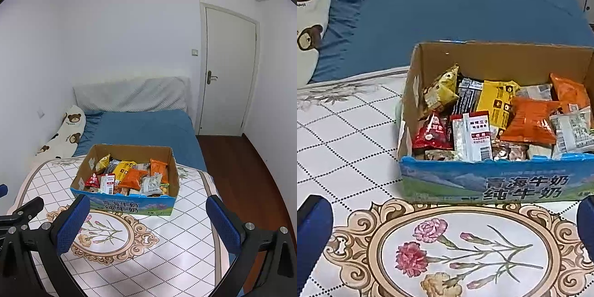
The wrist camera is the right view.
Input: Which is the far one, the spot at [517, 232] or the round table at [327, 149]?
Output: the round table at [327, 149]
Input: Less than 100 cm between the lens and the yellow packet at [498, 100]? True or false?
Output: true
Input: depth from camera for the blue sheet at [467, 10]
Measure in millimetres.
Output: approx. 1298 mm
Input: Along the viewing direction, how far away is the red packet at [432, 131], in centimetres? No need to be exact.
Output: approx. 48 cm
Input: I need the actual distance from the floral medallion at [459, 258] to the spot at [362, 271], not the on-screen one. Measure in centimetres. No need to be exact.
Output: approx. 13 cm
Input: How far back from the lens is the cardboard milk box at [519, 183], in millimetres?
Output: approx. 402 mm
